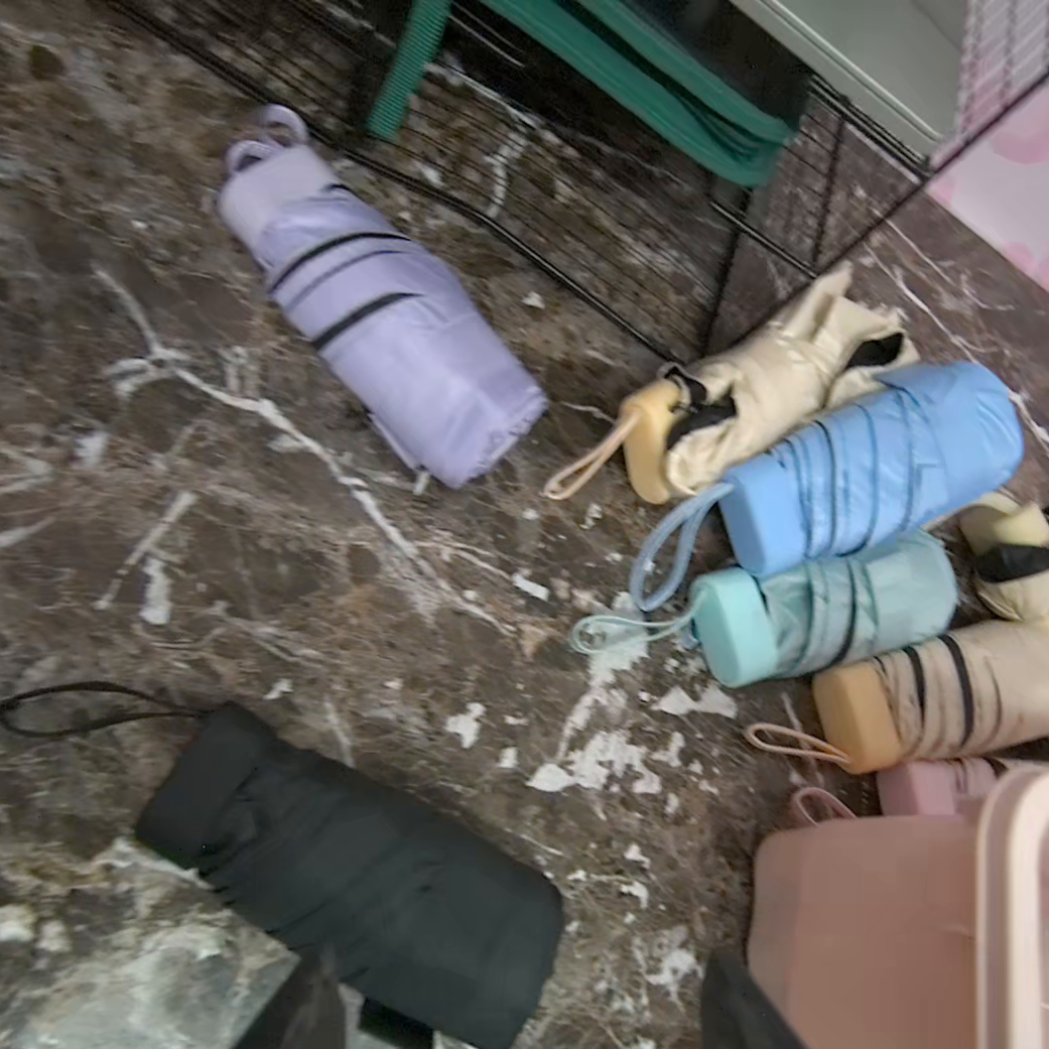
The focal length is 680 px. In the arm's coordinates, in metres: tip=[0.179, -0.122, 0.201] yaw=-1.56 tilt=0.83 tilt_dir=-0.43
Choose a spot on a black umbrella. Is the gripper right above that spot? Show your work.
Black umbrella: pixel (358, 870)
Spot straight below the gripper: (326, 872)
Offset right in the picture ≈ 0.011 m
Offset up in the picture ≈ 0.001 m
Picture right, in the arm's axes = (cos(yaw), sin(yaw)) = (cos(-1.56), sin(-1.56)) = (0.011, -1.000)
Picture up, in the arm's axes = (-sin(yaw), cos(yaw)) = (1.000, 0.011)
Move = offset right · picture right + offset up · picture up = 0.011 · (0.011, -1.000) + 0.001 · (1.000, 0.011) = (0.001, -0.011) m
New position = tip + move = (0.179, -0.122) + (0.001, -0.011) = (0.180, -0.133) m
Length of the move = √(0.001² + (-0.011)²) = 0.011 m
Lined up (within 0.02 m)? 0.011 < 0.02, so yes
